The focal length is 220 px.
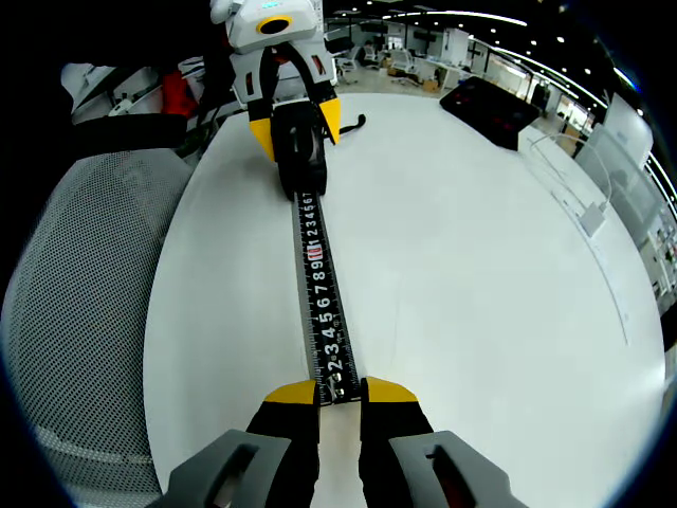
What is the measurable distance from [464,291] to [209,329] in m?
0.20

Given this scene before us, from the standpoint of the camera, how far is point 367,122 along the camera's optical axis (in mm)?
316

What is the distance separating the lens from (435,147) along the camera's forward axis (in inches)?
10.26

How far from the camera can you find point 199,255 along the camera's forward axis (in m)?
0.18

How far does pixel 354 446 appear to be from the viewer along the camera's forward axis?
0.10 meters

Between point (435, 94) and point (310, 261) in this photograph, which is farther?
point (435, 94)

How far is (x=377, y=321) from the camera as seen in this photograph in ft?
0.48

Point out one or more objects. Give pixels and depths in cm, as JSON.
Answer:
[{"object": "blade", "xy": [318, 279], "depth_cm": 15.3}]

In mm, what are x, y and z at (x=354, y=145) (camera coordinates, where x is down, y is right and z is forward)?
(-163, 17, 266)

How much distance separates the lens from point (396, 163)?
0.24 meters

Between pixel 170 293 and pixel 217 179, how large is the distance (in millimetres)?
166

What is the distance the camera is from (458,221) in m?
0.19

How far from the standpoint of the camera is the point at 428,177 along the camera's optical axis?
0.22 meters

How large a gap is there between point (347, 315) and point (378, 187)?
136 millimetres

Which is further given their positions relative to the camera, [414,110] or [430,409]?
[414,110]

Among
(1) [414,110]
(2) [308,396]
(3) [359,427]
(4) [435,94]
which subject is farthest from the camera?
(4) [435,94]

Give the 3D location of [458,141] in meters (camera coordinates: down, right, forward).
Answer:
(-0.202, 0.185, 0.279)

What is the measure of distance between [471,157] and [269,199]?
27.5cm
